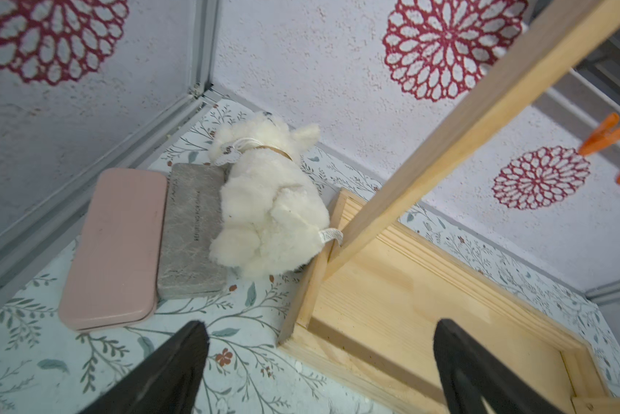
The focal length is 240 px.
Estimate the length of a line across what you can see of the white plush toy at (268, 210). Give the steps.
True size ~ 20.8 cm
Edges: (267, 112), (270, 274)
Apparent size = sqrt((270 - 267)**2 + (274 - 112)**2) = 162 px
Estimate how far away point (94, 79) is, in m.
0.30
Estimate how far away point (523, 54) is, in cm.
14.8
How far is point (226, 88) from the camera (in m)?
0.53
